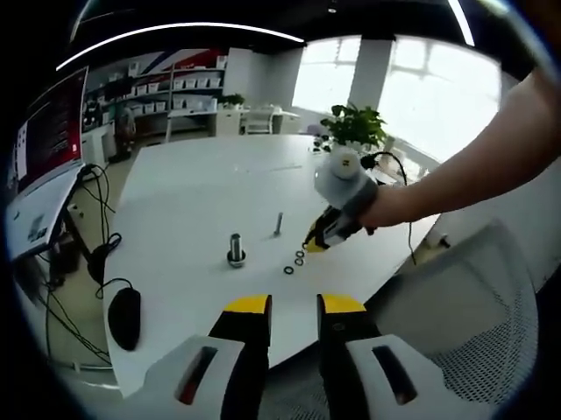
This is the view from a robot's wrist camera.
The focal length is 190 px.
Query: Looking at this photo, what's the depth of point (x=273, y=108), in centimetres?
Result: about 324.4 cm
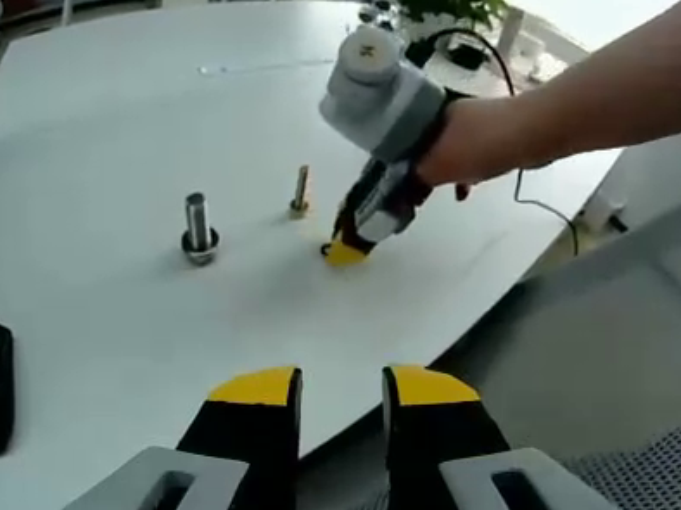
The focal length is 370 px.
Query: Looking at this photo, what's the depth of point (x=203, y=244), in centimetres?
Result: about 30.7 cm
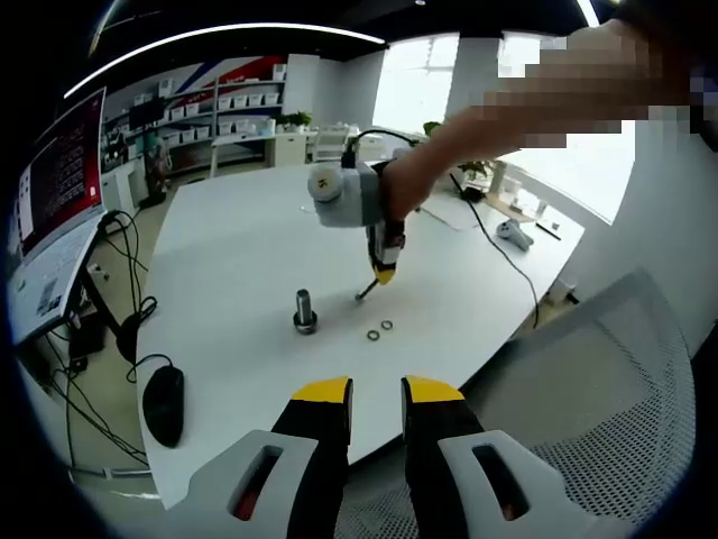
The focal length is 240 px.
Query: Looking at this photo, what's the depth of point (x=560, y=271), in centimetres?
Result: about 61.9 cm
